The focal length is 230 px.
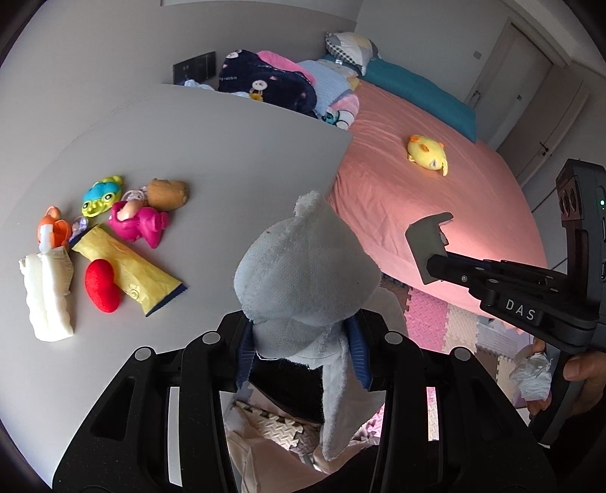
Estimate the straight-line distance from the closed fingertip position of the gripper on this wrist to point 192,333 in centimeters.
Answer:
10.7

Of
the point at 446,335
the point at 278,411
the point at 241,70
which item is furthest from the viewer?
the point at 446,335

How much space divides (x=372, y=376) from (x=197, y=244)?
7.76 inches

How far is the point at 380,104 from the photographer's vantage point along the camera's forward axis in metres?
1.212

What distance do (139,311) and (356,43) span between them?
1953 millimetres

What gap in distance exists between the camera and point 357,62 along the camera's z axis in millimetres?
1291

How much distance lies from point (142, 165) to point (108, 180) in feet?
0.190

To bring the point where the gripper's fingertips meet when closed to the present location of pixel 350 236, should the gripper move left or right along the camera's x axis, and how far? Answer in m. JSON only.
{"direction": "right", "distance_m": 0.018}

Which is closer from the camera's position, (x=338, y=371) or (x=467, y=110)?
(x=338, y=371)

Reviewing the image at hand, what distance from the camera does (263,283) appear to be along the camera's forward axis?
0.263 ft

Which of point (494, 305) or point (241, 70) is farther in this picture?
point (241, 70)

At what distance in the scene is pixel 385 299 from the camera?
0.126 m

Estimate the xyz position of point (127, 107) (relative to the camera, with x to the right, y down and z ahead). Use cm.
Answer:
(-37.1, -28.3, 32.3)

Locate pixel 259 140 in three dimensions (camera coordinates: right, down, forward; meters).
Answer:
(-0.066, -0.148, 0.316)

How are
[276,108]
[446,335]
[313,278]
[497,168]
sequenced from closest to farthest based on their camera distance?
[313,278], [276,108], [446,335], [497,168]

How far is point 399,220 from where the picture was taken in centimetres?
81.6

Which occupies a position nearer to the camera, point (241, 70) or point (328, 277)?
point (328, 277)

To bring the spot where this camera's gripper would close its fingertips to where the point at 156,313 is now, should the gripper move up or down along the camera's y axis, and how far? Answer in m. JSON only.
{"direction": "down", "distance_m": 0.027}

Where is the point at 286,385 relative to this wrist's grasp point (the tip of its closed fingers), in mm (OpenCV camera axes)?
(-63, 471, 580)

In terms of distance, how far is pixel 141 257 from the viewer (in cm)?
17.8

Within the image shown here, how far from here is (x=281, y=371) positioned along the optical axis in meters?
0.740

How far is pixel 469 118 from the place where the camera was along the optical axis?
4.551ft

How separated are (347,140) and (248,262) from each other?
0.349m

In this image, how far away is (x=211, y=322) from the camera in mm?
176

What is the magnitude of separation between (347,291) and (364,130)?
1036mm

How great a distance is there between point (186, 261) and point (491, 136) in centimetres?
445.9

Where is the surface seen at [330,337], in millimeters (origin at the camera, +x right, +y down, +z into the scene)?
(11, 41, 93)
